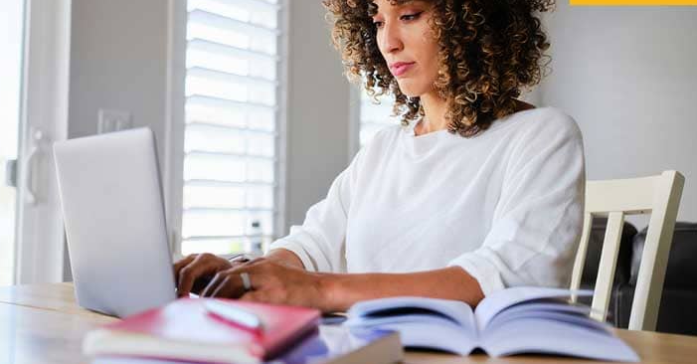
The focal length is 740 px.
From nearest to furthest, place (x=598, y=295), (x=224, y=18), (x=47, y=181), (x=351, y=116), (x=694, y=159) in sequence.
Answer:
1. (x=598, y=295)
2. (x=47, y=181)
3. (x=224, y=18)
4. (x=351, y=116)
5. (x=694, y=159)

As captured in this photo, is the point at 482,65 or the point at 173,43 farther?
the point at 173,43

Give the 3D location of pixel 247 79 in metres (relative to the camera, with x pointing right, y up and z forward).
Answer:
(-0.42, 0.43, 3.06)

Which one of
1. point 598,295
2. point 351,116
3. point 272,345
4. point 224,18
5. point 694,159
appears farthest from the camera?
point 694,159

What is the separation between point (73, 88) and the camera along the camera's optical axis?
243cm

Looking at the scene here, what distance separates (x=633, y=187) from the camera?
4.51ft

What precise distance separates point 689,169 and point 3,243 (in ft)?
13.2

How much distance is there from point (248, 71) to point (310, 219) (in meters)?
1.75

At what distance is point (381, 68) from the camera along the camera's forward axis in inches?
64.6

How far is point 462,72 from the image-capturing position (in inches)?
53.4

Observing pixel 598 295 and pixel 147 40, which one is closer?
pixel 598 295

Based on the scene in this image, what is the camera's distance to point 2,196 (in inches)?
92.6

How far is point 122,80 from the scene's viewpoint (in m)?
2.62

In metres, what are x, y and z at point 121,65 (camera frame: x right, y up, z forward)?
(-0.80, 0.41, 2.61)

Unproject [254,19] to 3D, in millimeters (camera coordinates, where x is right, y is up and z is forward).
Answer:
(-409, 703, 3200)

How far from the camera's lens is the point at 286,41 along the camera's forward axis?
131 inches

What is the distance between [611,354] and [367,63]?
3.49 ft

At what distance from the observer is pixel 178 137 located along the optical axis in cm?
282

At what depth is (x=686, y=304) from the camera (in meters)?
2.06

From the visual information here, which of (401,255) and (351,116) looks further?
(351,116)

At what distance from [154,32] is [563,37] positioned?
3468 millimetres

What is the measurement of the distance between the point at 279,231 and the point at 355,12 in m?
1.85

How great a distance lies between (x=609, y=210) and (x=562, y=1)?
14.0ft
